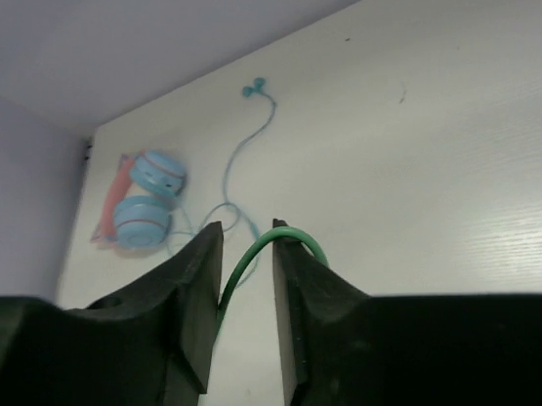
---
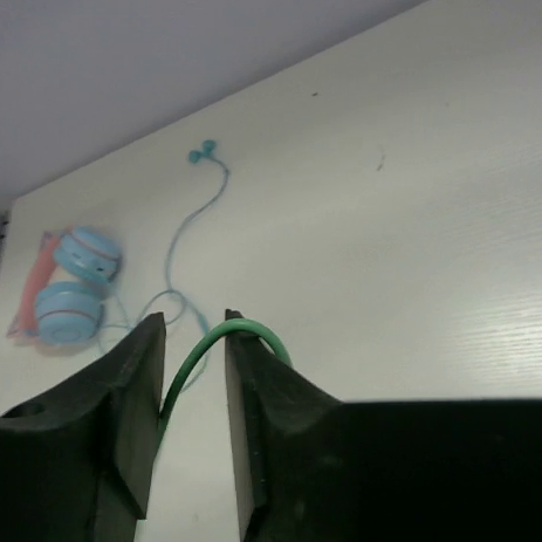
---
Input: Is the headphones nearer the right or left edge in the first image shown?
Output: Left.
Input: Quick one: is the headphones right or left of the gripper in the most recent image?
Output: Left.
